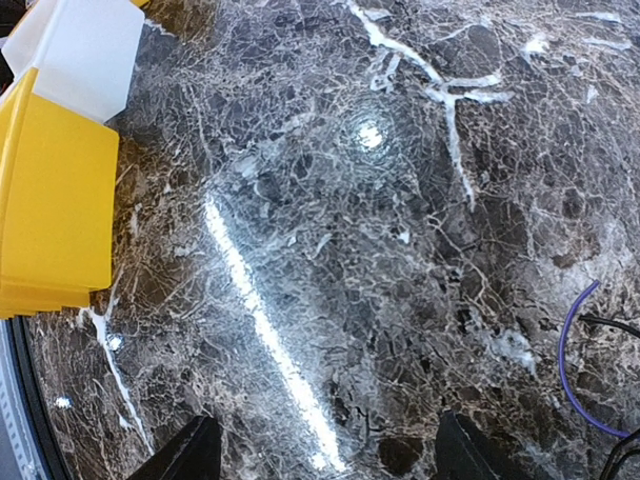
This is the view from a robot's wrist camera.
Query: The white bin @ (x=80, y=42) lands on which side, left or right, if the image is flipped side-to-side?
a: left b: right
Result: b
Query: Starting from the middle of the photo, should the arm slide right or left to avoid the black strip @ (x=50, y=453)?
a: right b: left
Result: a
